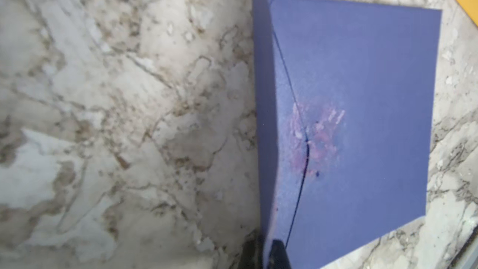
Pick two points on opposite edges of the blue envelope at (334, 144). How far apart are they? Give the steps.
Actual span ≈ 9.9 cm
Opposite edges: (325, 264), (346, 1)
Apparent span = sqrt((346 - 325)^2 + (264 - 1)^2) = 264 px
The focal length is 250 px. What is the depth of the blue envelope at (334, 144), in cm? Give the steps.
Depth = focal length * actual span / apparent span = 250 * 9.9 / 264 = 9.4 cm
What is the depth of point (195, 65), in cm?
8.1
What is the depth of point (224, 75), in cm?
8.6
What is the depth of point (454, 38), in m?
0.150
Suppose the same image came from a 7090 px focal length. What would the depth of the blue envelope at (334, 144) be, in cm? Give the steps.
Depth = focal length * actual span / apparent span = 7090 * 9.9 / 264 = 265.9 cm
